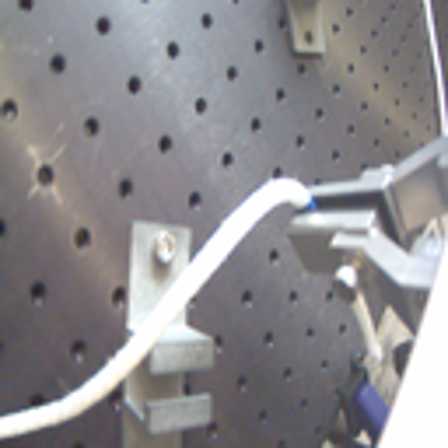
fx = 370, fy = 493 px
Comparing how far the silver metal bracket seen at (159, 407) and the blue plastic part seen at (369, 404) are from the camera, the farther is the blue plastic part.
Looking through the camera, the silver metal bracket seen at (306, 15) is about 21.6 centimeters away.
